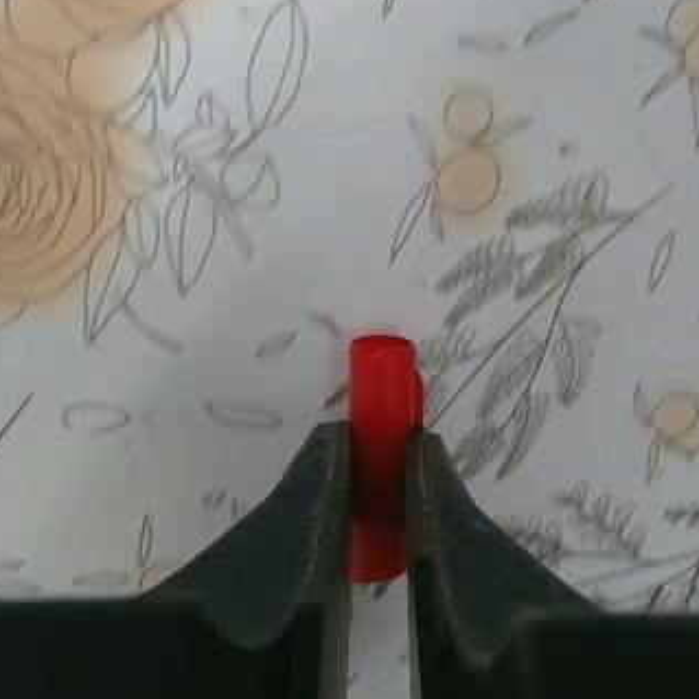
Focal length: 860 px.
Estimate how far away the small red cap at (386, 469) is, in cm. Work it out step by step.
True size ≈ 4.3 cm
Opposite edges: (386, 336), (386, 583)
Apparent size = 583 − 336 = 247 px
Distance = focal length × true size / apparent size = 860 × 4.3 / 247 = 15.0 cm
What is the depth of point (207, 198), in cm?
13.9
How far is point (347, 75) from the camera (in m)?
0.138
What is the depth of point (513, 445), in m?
0.158
